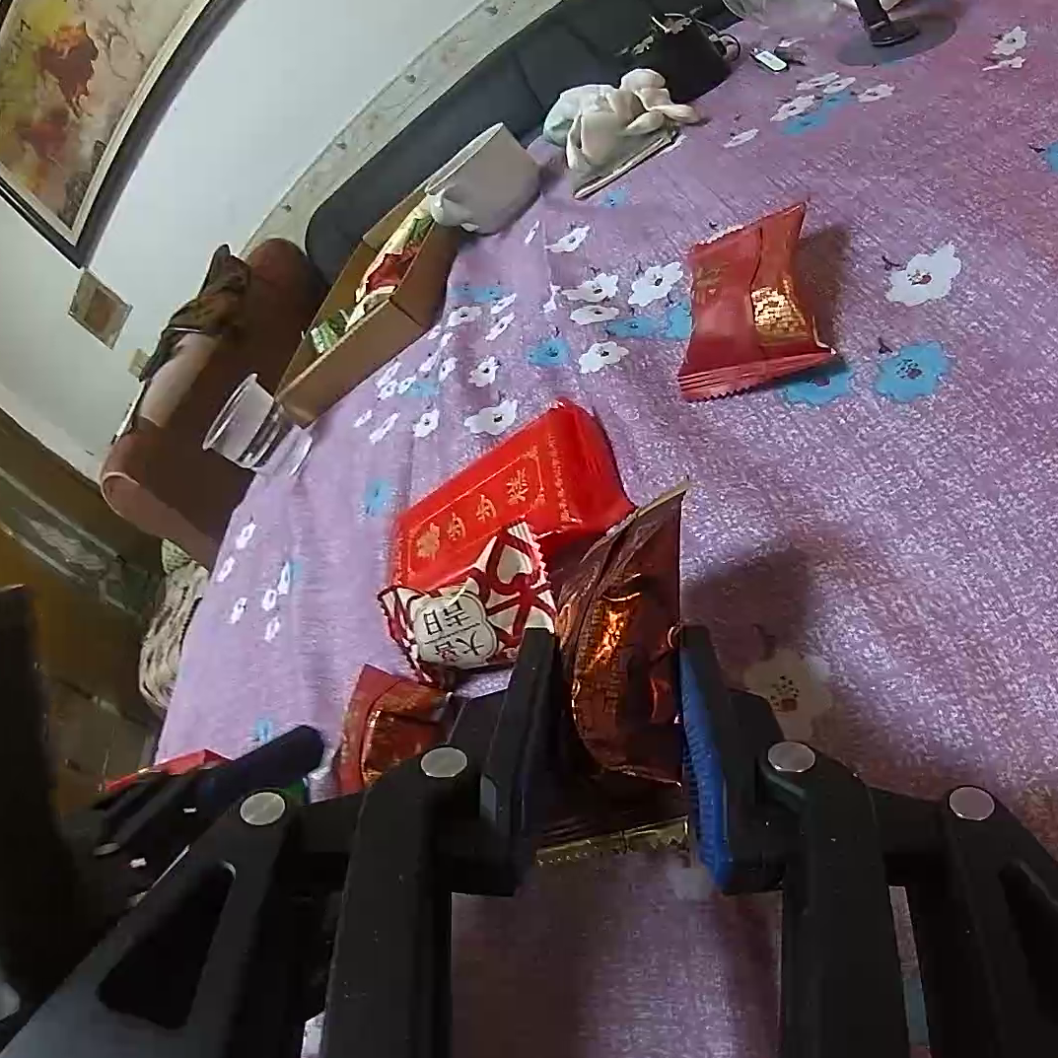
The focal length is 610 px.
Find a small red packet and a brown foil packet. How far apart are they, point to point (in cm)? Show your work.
Small red packet: at (755, 333), depth ~ 18.5 cm
Brown foil packet: at (619, 609), depth ~ 11.0 cm
Gap in the image plane ~ 8.4 cm
Depth gap = 18.5 - 11.0 = 7.5 cm
Straight-line distance = sqrt(gap in the image plane**2 + depth gap**2) = sqrt(8.4**2 + 7.5**2) = 11.3 cm
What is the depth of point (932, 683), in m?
0.106
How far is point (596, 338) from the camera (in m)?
0.253
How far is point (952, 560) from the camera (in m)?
0.117
